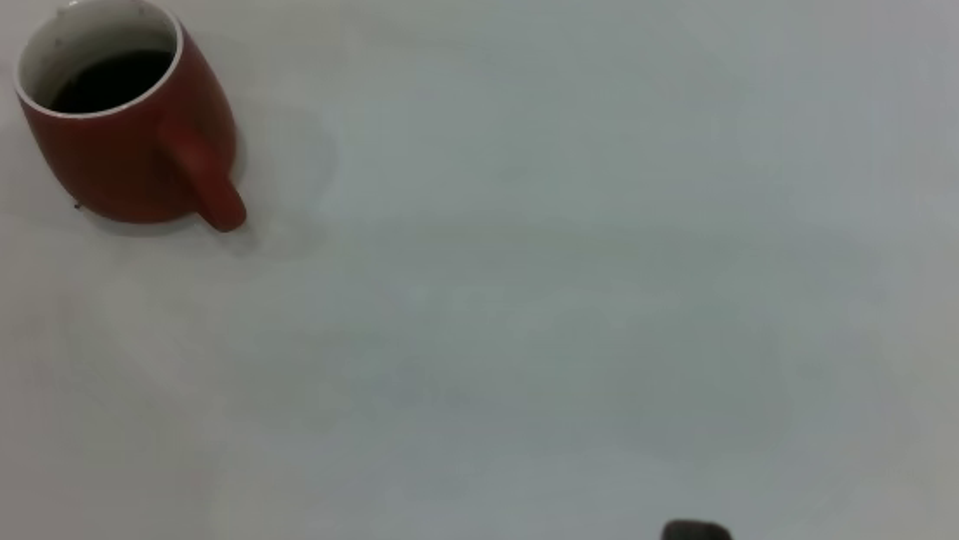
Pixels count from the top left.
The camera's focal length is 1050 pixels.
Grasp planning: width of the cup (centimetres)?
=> 8.5 cm
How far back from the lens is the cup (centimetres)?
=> 48.4 cm
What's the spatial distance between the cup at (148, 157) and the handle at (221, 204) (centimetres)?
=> 3.9 cm
